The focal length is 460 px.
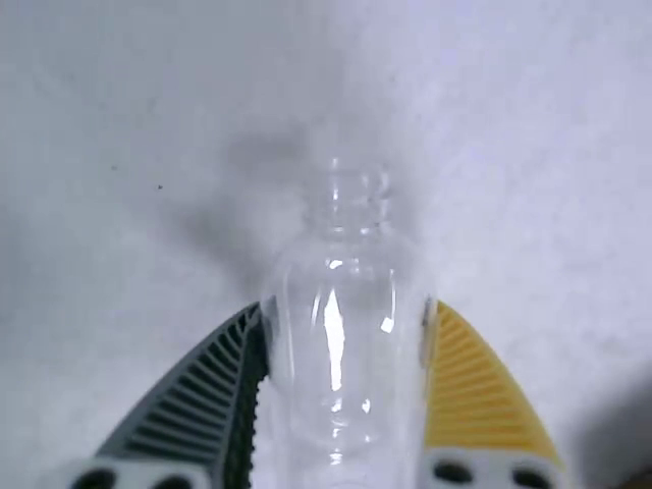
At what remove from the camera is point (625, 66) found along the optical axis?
115 millimetres

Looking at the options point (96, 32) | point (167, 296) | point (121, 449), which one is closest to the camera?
point (121, 449)

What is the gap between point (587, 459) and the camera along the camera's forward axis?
15.8cm

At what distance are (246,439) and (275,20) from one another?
0.093 meters

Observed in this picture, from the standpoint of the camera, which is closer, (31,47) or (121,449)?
(121,449)

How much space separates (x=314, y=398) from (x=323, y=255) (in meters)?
0.042

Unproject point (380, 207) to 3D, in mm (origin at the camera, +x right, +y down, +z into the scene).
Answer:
(14, -10, 121)

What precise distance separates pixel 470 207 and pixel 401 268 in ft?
0.083

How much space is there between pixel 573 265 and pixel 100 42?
0.137 meters

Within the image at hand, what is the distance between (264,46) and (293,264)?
0.054m

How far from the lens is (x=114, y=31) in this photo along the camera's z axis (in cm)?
10.7

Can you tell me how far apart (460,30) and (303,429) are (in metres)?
0.114

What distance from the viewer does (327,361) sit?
12.7 cm

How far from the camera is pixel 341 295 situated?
0.402 ft

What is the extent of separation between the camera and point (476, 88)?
116 mm

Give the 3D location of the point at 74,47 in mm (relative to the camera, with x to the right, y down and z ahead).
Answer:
(-59, -47, 108)

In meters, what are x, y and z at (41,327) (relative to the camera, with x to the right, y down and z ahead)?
(-0.082, 0.023, 0.132)

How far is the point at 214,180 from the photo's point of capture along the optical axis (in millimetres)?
120

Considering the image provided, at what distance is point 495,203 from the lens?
0.126 metres

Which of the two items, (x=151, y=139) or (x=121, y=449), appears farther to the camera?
(x=151, y=139)

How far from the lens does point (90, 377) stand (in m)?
0.138

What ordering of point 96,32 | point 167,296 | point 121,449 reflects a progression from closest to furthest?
1. point 121,449
2. point 96,32
3. point 167,296
